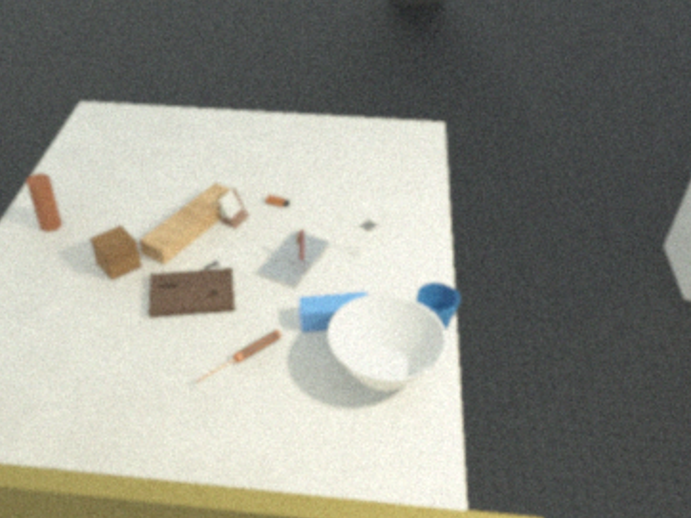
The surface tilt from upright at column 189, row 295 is 90 deg.
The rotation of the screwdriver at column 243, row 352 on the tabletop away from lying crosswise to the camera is 42 deg.
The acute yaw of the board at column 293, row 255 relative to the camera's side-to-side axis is 64 deg.
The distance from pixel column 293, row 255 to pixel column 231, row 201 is 5.7 inches.
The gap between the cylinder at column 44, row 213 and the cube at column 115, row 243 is 4.5 inches.
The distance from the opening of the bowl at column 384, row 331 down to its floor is 2.4 inches.
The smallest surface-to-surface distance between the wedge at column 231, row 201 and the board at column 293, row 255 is 3.5 inches.
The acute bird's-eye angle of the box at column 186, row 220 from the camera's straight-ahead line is 29 deg.
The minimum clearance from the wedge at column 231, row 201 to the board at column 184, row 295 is 4.2 inches.
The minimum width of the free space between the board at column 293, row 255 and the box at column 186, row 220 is 4.8 inches.
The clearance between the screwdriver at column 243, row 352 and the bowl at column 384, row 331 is 3.4 inches.
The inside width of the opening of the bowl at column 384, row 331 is 5.7 inches.
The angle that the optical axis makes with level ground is 40 deg.
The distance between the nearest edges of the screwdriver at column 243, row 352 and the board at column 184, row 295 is 2.8 inches.
